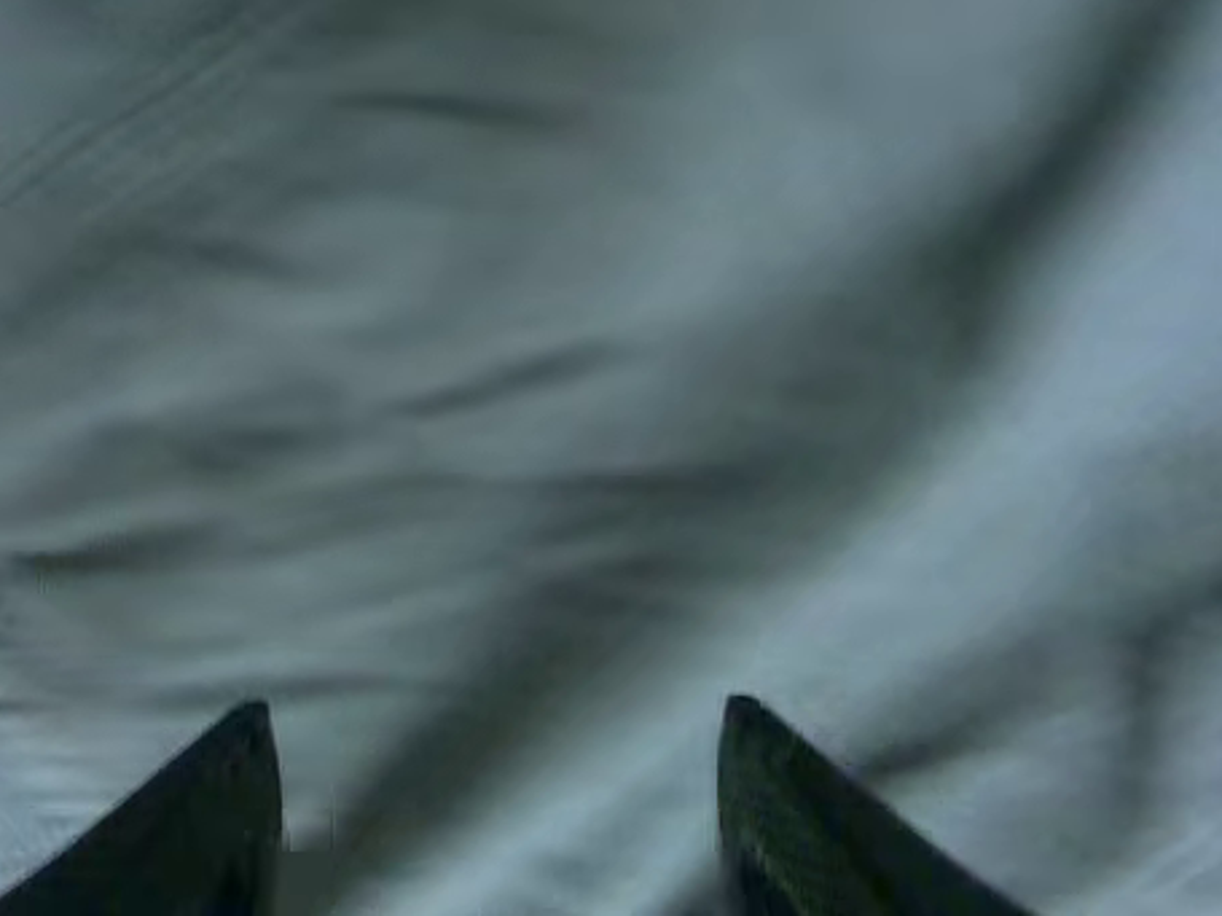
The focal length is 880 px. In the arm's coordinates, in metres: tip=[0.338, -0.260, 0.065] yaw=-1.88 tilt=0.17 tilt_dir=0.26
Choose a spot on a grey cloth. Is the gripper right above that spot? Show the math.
Grey cloth: pixel (482, 350)
Going straight down, the gripper lands at: (539, 495)
Offset right in the picture ≈ -0.011 m
Offset up in the picture ≈ 0.028 m
Picture right, in the arm's axes = (cos(yaw), sin(yaw)) = (cos(-1.88), sin(-1.88)) = (-0.304, -0.953)
Picture up, in the arm's axes = (-sin(yaw), cos(yaw)) = (0.953, -0.304)
Move = offset right × picture right + offset up × picture up = -0.011 × (-0.304, -0.953) + 0.028 × (0.953, -0.304) = (0.030, 0.002) m
Goal = tip + move = (0.338, -0.260) + (0.030, 0.002) = (0.368, -0.258) m
Distance to move = √(0.030² + 0.002²) = 0.030 m
Lined up (within 0.02 m)? 0.030 ≥ 0.02, so no
